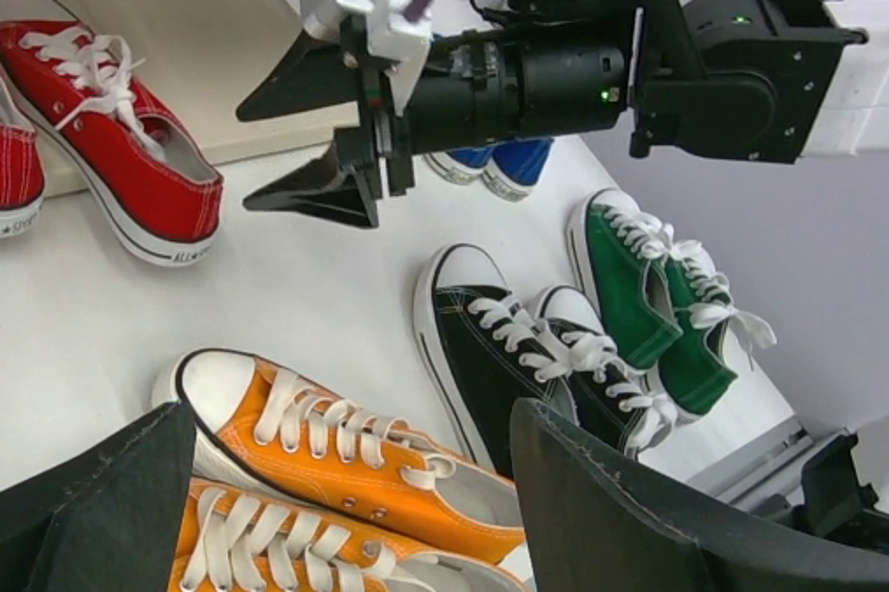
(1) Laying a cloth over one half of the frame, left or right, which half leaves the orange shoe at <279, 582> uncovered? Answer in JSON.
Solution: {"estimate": "right"}
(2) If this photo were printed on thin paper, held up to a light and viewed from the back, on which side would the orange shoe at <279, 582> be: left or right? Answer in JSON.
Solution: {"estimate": "right"}
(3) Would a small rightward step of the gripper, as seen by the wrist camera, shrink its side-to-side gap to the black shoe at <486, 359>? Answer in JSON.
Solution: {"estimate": "yes"}
